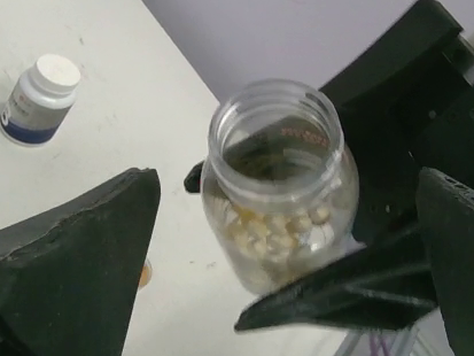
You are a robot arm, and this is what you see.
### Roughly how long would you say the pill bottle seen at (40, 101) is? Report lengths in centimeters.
roughly 9.4 cm

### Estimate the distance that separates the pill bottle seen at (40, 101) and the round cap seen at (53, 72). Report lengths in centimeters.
roughly 2.8 cm

